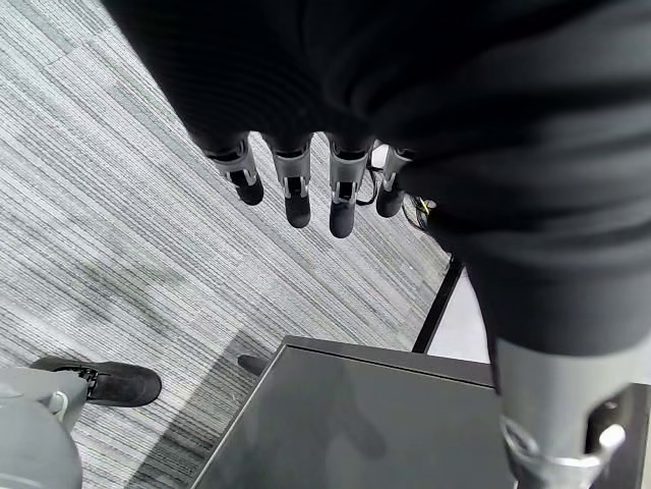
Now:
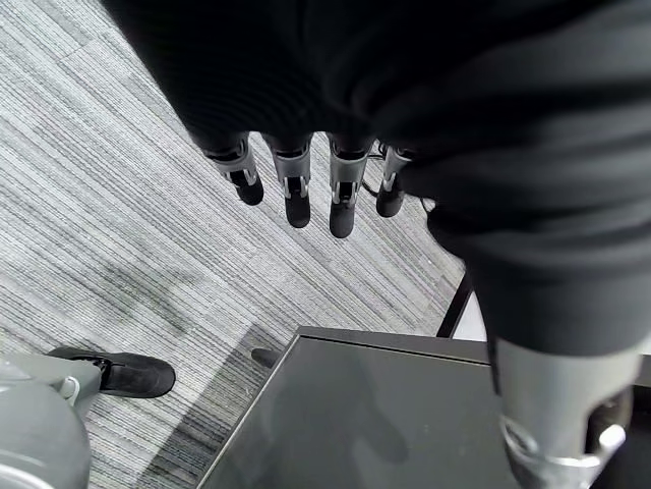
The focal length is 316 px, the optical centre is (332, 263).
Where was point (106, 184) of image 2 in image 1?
[91, 193]
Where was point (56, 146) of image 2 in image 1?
[40, 154]
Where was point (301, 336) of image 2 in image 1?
[288, 346]
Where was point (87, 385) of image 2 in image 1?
[75, 398]
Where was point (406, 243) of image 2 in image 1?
[388, 250]
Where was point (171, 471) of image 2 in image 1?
[158, 478]
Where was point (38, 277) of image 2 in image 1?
[21, 287]
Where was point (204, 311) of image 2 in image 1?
[191, 318]
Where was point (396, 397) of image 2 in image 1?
[378, 407]
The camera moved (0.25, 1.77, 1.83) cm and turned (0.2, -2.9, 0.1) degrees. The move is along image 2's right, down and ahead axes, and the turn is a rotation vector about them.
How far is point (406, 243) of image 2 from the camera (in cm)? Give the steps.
Match in image 1: (388, 250)
Lens distortion: small
Corrected for the turn = (388, 250) rotated by (-0.2, 2.9, -0.1) degrees = (405, 251)
Parallax in y = 251 - 243 = 8 px, too small to triangulate
Estimated depth ≈ 86.6 cm
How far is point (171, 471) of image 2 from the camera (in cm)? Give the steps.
Match in image 1: (158, 478)
Lens distortion: small
Corrected for the turn = (158, 478) rotated by (-0.2, 2.9, -0.1) degrees = (178, 474)
Parallax in x = 178 - 171 = 7 px, too small to triangulate
Estimated depth ≈ 57.0 cm
